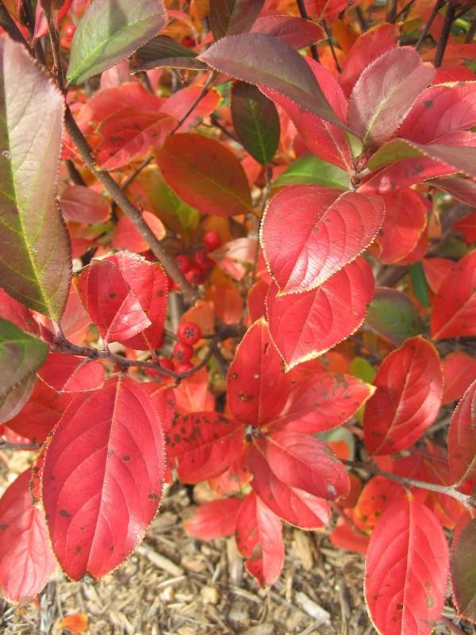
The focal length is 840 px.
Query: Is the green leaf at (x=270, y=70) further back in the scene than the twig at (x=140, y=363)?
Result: no
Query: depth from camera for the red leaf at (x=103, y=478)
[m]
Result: Around 0.251 m.
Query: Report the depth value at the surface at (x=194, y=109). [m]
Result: 0.334 m.
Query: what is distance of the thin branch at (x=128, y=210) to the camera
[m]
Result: About 0.314 m from the camera.
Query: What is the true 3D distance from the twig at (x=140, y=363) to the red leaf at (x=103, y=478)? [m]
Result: Roughly 0.045 m in a straight line.
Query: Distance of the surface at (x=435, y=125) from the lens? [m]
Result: It's about 0.258 m away.
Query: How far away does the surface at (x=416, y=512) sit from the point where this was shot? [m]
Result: 0.310 m.
